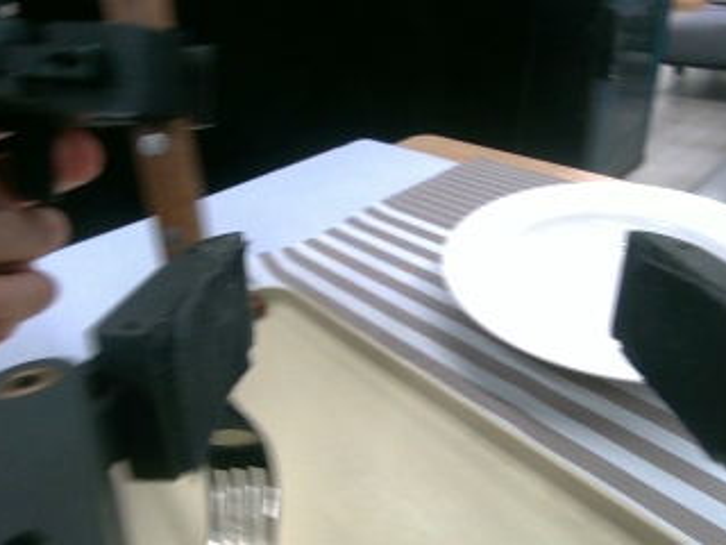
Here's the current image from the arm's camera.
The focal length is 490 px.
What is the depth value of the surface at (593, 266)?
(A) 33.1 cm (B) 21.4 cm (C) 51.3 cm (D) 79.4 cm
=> A
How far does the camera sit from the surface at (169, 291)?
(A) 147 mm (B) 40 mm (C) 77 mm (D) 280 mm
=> C
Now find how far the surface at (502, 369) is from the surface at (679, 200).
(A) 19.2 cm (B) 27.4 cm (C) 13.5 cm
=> A
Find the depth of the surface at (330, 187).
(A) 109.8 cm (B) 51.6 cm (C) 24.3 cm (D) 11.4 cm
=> B
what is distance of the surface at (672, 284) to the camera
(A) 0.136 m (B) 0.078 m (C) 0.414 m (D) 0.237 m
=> B
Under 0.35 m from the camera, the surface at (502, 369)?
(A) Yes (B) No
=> A
